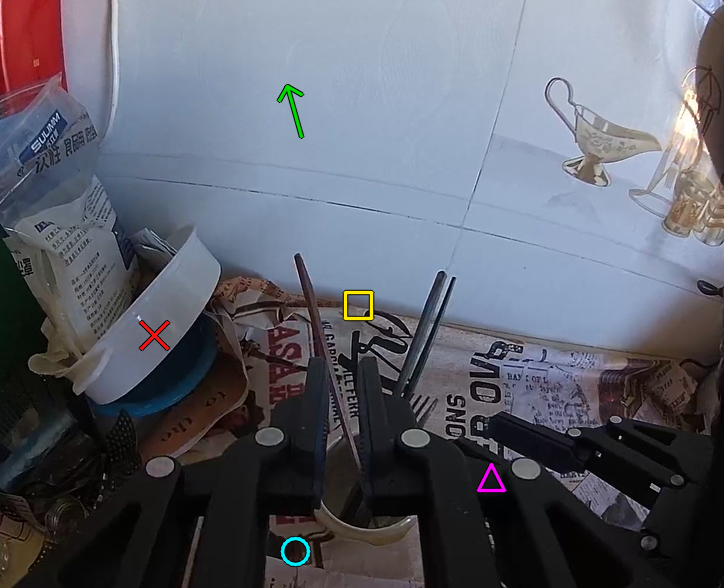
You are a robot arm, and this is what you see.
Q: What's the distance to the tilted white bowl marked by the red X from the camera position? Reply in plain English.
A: Around 8.7 inches.
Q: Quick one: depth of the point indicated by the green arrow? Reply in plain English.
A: Somewhere near 9.6 inches.
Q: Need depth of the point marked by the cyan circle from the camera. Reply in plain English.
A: 9.9 inches.
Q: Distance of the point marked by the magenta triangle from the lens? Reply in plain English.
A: Depth: 2.7 inches.
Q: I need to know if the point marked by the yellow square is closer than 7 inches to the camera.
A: no
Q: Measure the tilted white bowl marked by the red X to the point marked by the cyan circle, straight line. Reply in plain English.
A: About 8.6 inches, straight-line.
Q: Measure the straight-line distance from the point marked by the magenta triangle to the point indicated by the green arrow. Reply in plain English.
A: Straight line: 11.2 inches.
